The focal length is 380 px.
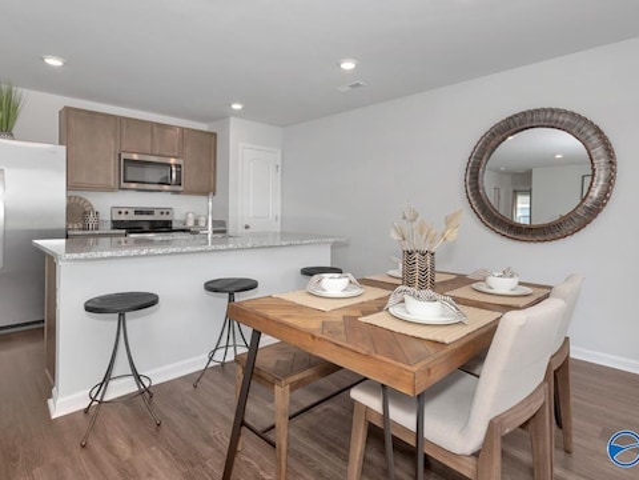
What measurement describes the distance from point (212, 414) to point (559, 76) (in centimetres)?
353

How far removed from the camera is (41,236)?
361 cm

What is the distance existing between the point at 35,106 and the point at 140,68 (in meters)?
1.65

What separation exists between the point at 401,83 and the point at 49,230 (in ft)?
12.0

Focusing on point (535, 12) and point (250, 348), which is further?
point (535, 12)

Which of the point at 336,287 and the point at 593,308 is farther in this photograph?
the point at 593,308

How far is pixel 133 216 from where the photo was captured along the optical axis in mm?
4699

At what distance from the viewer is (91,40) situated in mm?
2817

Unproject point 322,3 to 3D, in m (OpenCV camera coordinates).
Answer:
(0.02, -1.43, 2.31)

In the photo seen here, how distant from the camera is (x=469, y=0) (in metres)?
2.26

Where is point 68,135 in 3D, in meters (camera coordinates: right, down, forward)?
(-2.65, -1.10, 4.04)

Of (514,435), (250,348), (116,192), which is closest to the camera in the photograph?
(250,348)

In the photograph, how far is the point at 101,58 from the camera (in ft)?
10.3

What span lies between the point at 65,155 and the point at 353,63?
2.93 metres

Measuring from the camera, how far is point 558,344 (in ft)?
5.44

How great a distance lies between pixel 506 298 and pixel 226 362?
2.08m

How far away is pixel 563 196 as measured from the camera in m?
3.08

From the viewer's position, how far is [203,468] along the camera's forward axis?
5.73ft

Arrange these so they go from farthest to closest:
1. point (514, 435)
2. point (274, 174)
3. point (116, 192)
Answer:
1. point (274, 174)
2. point (116, 192)
3. point (514, 435)

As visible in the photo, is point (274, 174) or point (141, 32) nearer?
point (141, 32)

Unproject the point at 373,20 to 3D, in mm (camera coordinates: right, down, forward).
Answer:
(352, -1431, 2502)

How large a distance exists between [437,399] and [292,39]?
254 cm

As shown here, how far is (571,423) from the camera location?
6.62 ft
